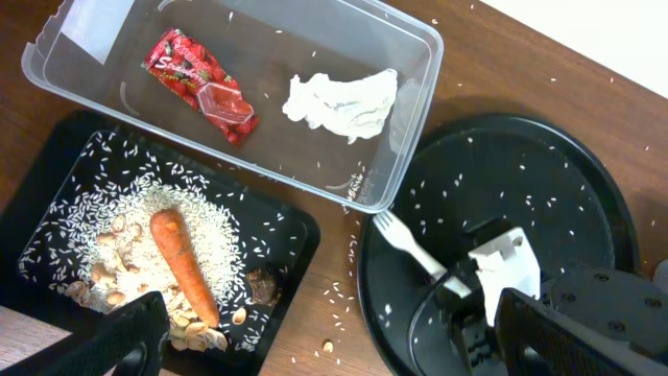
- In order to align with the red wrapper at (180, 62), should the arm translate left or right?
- To center on the red wrapper at (180, 62), the arm must translate left.
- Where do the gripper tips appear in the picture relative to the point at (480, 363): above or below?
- The gripper tips appear above the point at (480, 363) in the picture.
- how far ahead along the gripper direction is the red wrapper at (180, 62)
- For the fingertips to be even with the red wrapper at (180, 62), the arm must advance 12.4 in.
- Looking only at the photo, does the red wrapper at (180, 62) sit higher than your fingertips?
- Yes.
